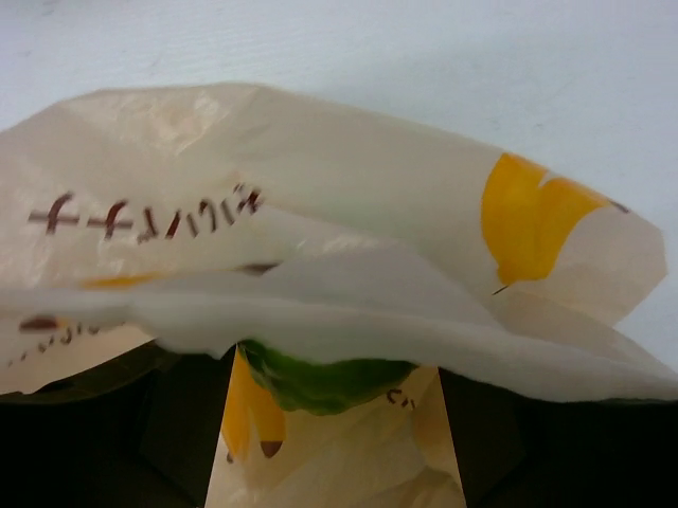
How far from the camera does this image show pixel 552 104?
183 mm

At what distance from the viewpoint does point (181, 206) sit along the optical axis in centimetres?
17.1

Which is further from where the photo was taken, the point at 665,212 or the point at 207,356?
the point at 665,212

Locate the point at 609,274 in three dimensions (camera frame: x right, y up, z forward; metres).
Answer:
(0.109, -0.009, 0.165)

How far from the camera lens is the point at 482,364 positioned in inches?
3.84

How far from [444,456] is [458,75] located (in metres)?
0.16

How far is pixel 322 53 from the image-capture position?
188mm

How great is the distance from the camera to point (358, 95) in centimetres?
18.6

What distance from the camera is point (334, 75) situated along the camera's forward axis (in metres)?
0.19

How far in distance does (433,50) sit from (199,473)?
0.19 meters

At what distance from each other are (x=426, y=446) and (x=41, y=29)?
0.25m

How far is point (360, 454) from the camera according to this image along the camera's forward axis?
6.12 inches

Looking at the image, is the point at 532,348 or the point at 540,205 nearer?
the point at 532,348

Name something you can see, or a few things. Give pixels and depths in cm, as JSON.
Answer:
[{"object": "round green fruit", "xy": [323, 383], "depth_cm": 11.7}]

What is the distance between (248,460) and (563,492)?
0.393 feet

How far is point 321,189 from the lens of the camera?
0.558ft

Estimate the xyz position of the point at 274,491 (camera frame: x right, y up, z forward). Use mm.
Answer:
(-23, -90, 155)
